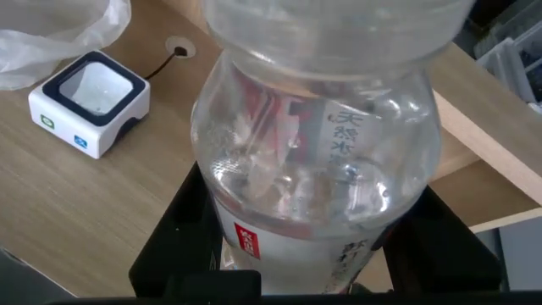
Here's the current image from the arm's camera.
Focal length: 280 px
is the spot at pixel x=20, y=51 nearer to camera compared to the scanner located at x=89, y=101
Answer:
yes
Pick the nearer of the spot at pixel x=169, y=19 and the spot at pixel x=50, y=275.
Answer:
the spot at pixel x=50, y=275
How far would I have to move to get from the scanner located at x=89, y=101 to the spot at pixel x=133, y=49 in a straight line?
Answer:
17.2 centimetres
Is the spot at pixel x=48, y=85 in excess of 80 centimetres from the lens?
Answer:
no
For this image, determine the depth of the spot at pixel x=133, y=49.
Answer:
47.0 centimetres
